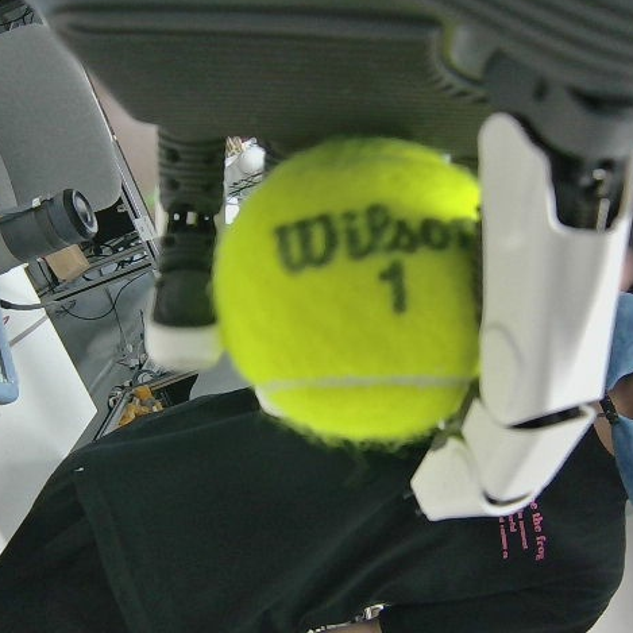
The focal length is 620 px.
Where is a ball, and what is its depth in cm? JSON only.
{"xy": [346, 294], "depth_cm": 9.3}
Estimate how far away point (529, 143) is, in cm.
6.7
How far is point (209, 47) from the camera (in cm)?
7.7
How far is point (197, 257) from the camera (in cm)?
12.7
